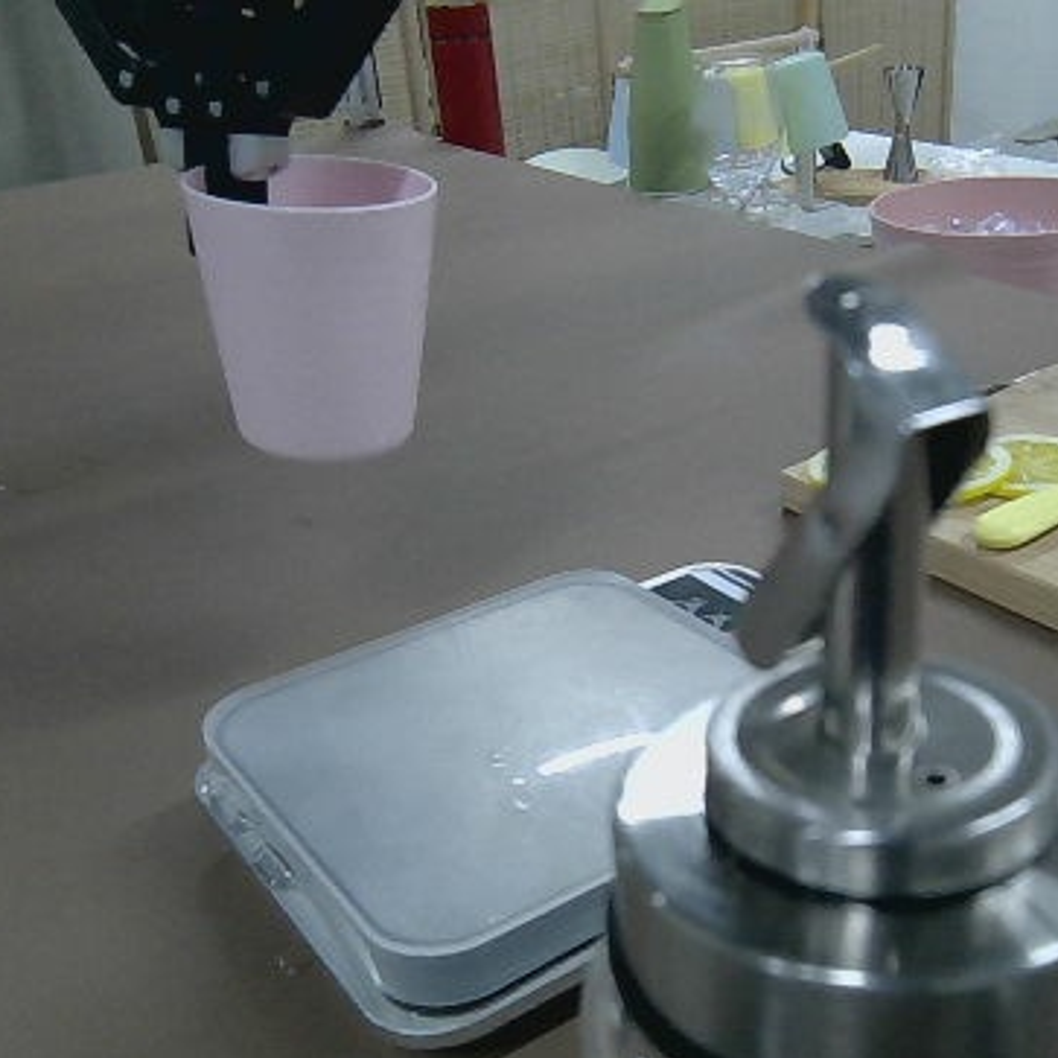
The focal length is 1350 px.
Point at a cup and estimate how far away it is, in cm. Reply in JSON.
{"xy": [316, 275], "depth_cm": 42.8}
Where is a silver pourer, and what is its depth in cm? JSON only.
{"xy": [884, 875], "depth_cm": 11.5}
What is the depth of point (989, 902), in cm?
11.7
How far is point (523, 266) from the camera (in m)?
0.928
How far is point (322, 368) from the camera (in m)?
0.448
